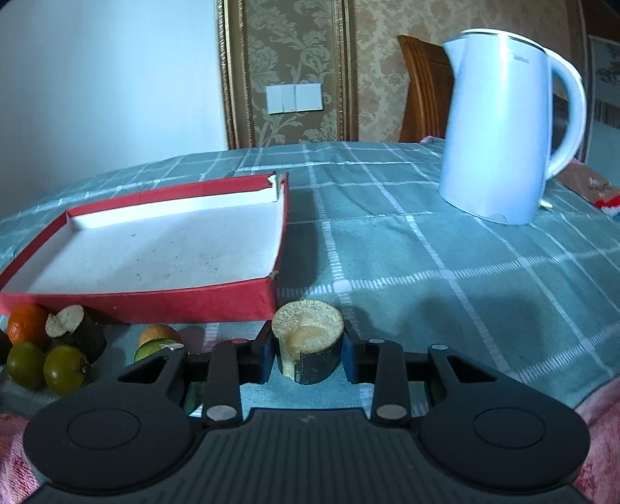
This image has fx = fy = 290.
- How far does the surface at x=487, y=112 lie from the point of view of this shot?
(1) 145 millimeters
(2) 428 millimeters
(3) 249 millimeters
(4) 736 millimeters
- 3
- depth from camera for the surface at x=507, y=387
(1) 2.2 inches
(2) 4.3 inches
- 1
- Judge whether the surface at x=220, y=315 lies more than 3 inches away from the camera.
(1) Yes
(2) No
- 1
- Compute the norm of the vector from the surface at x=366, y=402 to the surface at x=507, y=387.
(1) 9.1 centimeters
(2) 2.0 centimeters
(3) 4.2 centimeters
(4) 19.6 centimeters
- 1
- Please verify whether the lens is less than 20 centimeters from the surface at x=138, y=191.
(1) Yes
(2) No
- 2
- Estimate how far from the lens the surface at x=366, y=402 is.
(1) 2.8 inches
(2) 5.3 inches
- 2
